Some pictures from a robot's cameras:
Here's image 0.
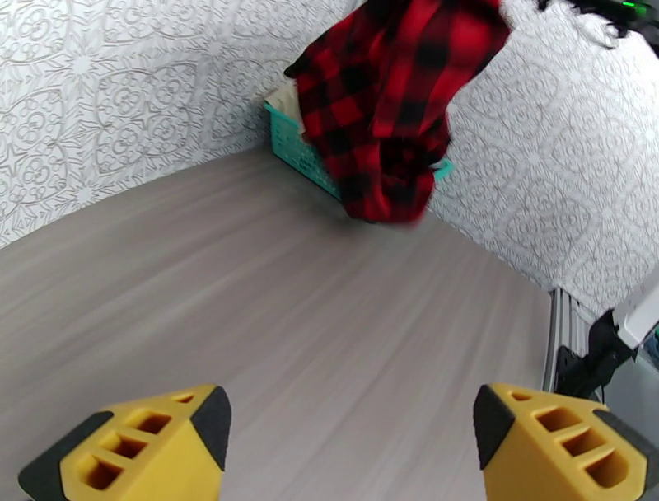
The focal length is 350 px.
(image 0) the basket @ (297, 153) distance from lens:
68.3 centimetres
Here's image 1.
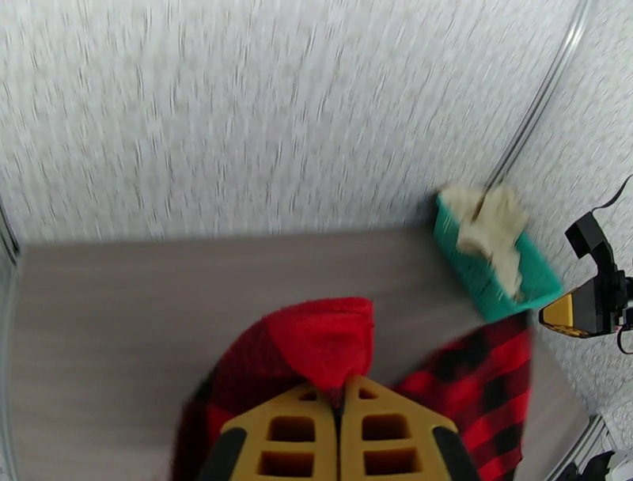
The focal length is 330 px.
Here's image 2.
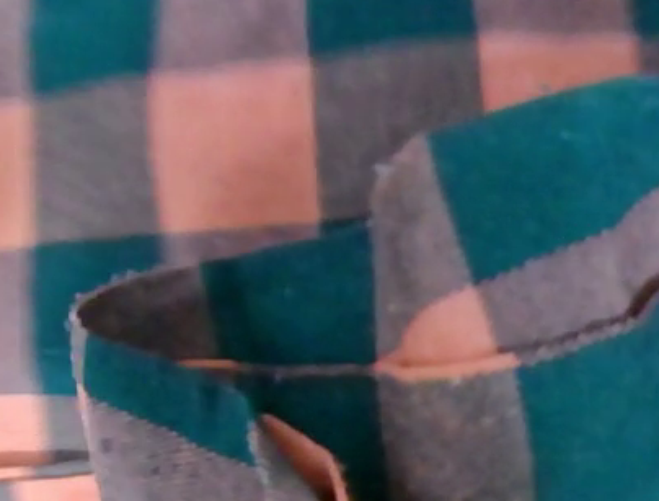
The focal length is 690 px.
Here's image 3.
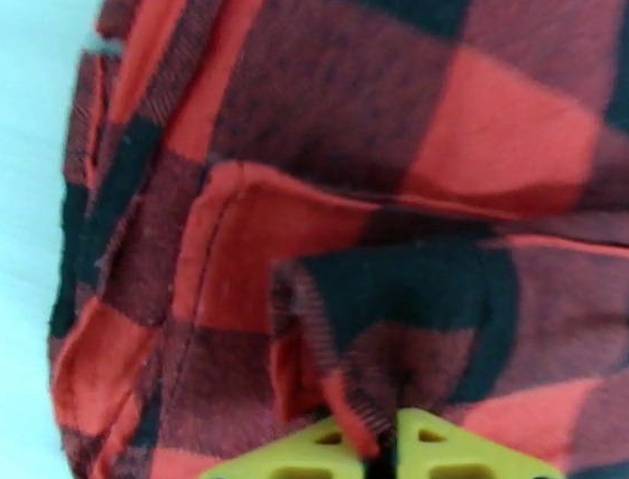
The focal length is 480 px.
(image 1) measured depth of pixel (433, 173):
74.8 centimetres
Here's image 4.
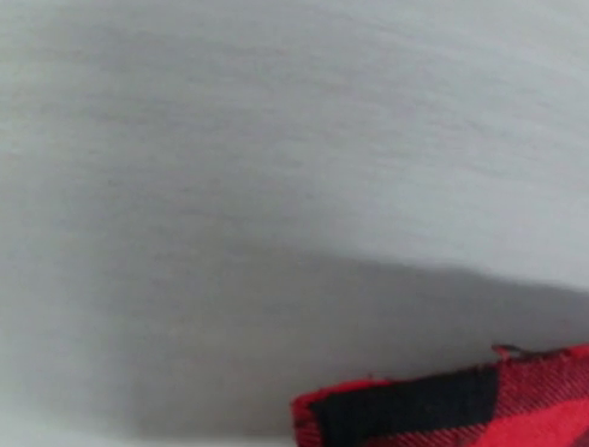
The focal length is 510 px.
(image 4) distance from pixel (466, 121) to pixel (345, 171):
2.7 centimetres
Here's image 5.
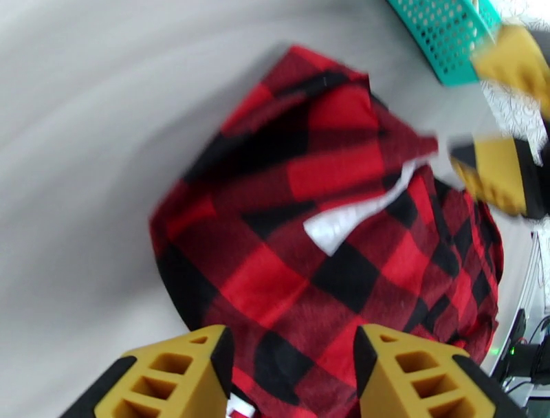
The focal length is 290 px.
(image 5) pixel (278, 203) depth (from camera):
16.0 centimetres
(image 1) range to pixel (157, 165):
47.1 centimetres
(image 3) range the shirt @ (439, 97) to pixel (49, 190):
8.9 centimetres
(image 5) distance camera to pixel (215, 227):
15.0 centimetres
